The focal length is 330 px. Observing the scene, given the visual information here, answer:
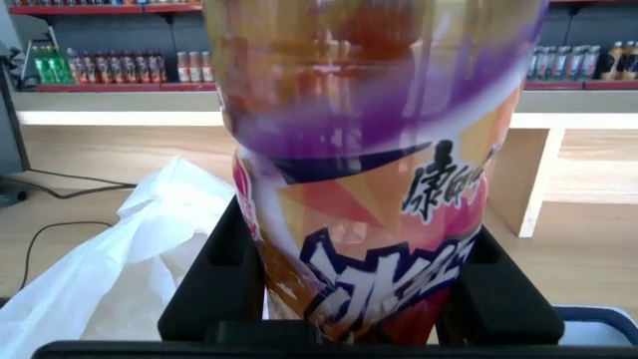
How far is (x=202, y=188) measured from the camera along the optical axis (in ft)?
1.030

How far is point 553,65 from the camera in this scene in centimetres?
157.3

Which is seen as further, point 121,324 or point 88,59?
point 88,59

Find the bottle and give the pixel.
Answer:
(378,170)

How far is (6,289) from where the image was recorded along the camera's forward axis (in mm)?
380

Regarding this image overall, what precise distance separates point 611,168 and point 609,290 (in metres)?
0.206

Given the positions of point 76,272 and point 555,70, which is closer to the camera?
point 76,272

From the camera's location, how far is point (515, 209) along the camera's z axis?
1.420 ft

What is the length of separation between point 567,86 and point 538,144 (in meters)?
1.550

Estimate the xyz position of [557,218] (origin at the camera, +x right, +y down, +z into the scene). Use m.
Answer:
(0.328, 0.054, 0.444)

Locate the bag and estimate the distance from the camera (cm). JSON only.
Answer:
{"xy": [120, 264], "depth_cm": 31.5}

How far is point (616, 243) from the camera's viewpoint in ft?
1.301

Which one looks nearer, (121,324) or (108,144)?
(121,324)

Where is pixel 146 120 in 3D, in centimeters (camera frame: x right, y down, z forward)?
(-22.5, -7.7, 41.9)

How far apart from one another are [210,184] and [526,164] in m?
0.389

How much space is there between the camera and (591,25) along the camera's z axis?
65.12 inches

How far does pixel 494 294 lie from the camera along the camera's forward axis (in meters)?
0.071

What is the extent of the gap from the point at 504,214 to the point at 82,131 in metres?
0.649

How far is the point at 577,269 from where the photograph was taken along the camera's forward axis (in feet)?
1.188
